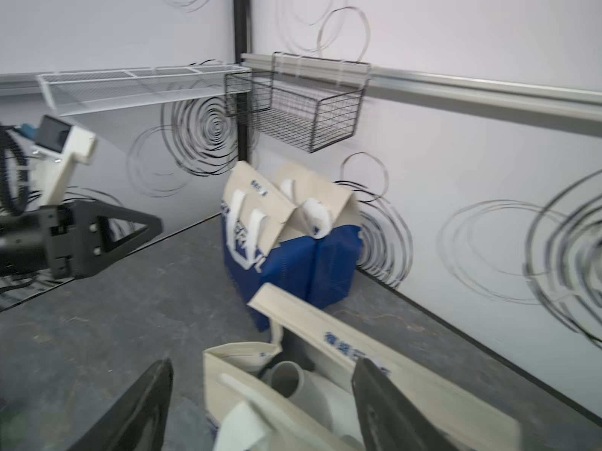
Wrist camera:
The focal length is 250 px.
<question>The gripper must shift which way to line up with the white handle at (254, 226), left or right?</question>
<answer>Left!</answer>
<question>How much should the hand move in the plane at right angles to the fingers to point right at the bag at (259, 423) in millimeters? Roughly is fine.</question>
<answer>4 mm to the left and 120 mm down, then it's aligned.</answer>
<question>What is the projected distance from the fingertips to the bag at (259, 423) along the approach direction in millimeters? Roughly is fine.</question>
<answer>Around 46 mm forward.</answer>
<question>What forward distance along the tool axis separates the fingertips from the white handle at (254, 226) in millimeters? Roughly is fine.</question>
<answer>I'd say 311 mm.</answer>
